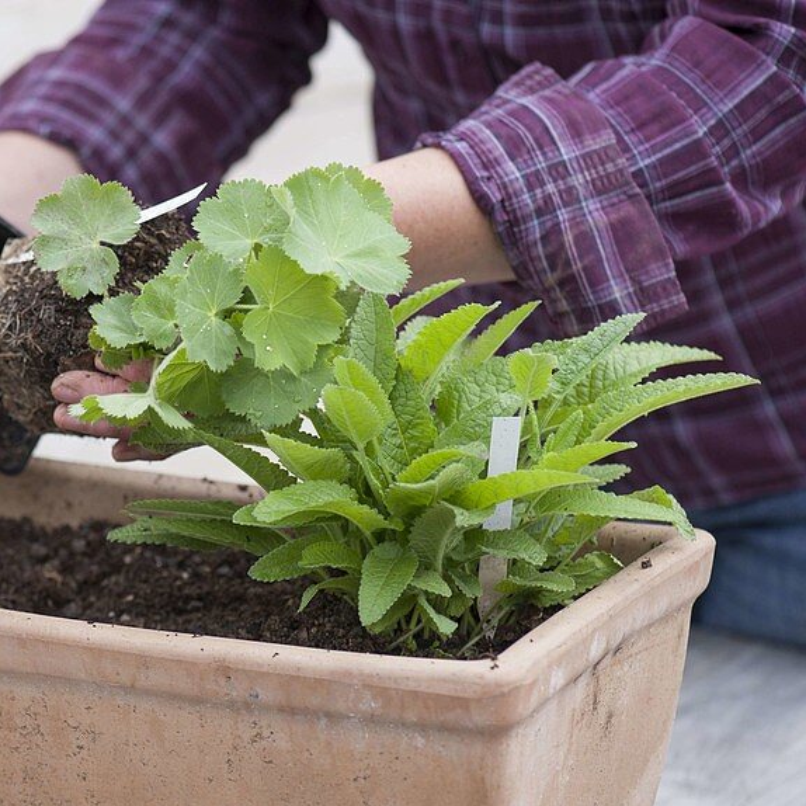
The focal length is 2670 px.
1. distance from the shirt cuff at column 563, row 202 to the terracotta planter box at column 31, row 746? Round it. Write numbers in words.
Thirty-six centimetres
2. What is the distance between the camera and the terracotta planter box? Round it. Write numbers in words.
One hundred eleven centimetres
